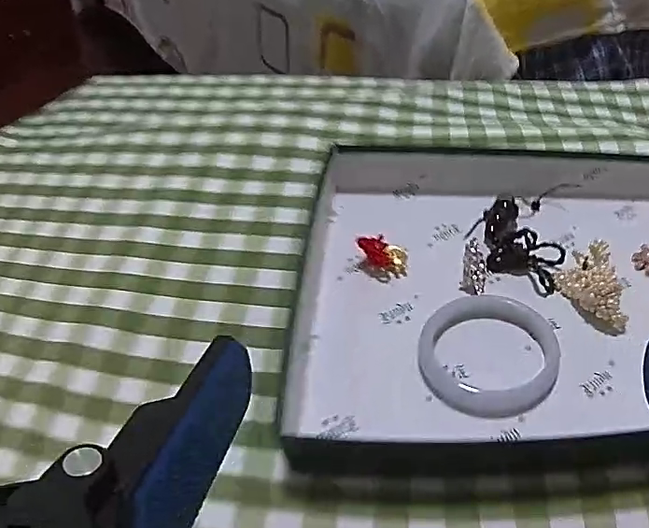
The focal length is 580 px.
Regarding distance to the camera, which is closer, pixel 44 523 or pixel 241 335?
pixel 44 523

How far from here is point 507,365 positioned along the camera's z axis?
267mm

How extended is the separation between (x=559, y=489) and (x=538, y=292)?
0.119m

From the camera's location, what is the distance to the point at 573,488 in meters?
0.216

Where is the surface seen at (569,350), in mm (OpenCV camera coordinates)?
(121, 47, 269)

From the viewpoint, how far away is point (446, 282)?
31.2cm

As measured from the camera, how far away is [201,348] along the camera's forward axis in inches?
11.48

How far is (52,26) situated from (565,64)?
1850 millimetres

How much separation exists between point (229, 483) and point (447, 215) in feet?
0.694

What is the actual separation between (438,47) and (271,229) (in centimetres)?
34.4

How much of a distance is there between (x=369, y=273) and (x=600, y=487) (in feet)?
0.554

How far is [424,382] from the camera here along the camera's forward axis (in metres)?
0.266

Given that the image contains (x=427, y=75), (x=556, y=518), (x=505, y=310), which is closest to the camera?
(x=556, y=518)

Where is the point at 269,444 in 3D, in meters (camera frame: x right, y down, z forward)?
(-0.027, 0.081, 0.249)

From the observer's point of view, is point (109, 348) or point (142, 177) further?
point (142, 177)

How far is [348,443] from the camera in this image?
0.682 ft

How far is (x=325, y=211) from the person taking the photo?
342 millimetres

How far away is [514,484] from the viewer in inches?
8.75

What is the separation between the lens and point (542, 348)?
0.888 ft

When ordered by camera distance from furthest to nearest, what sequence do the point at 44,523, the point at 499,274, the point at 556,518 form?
the point at 499,274 > the point at 556,518 > the point at 44,523

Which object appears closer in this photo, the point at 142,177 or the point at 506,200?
the point at 506,200

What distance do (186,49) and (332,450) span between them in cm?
119.4

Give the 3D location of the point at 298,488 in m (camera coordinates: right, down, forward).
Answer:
(-0.014, 0.095, 0.232)
